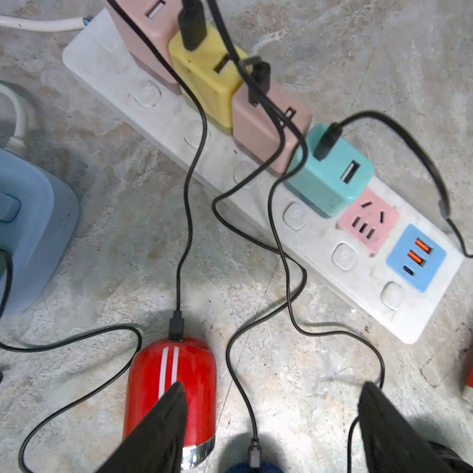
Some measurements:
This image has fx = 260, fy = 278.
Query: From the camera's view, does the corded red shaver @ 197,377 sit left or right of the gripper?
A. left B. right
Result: A. left
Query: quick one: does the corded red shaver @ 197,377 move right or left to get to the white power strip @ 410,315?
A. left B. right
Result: B. right
